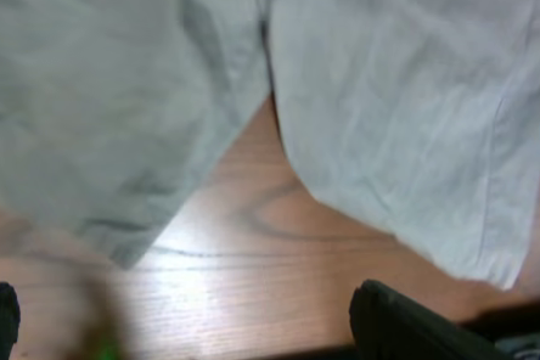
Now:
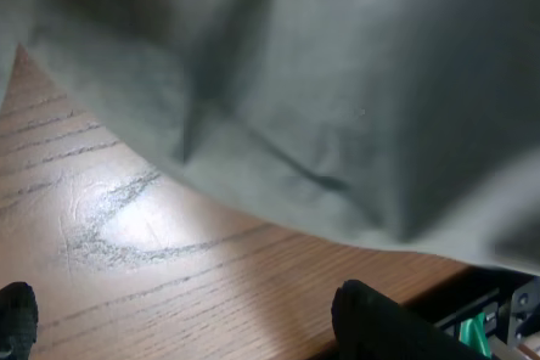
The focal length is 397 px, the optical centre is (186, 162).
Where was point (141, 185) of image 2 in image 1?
[284, 190]
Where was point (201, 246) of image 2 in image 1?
[302, 237]
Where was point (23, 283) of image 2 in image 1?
on the gripper
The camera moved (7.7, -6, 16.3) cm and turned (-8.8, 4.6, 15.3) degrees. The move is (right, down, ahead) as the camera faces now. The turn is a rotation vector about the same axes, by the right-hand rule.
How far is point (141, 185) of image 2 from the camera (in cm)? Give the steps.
Same point in image 1: (284, 190)
Lens distortion: small
With the camera's turn undone = (284, 190) rotated by (8.8, -4.6, -15.3) degrees = (247, 107)
Disparity in x = 247 - 141 = 106 px
Pixels from centre = 247 - 186 = 61 px
Depth = (focal length · move right - pixels from centre · move ahead) / disparity = (397 · 7.7 - 61 · 16.3) / 106 = (3056.9 - 994.3) / 106 = 2062.6 / 106 = 19.5 cm
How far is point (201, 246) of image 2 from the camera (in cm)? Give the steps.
Same point in image 1: (302, 237)
Lens distortion: small
With the camera's turn undone = (302, 237) rotated by (8.8, -4.6, -15.3) degrees = (274, 147)
Disparity in y = 147 - 246 = -99 px
Pixels from centre = 147 - 162 = -15 px
Depth = (focal length · move down - pixels from centre · move ahead) / disparity = (397 · (-6) - (-15) · 16.3) / (-99) = (-2382 - (-244.5)) / (-99) = -2137.5 / (-99) = 21.6 cm
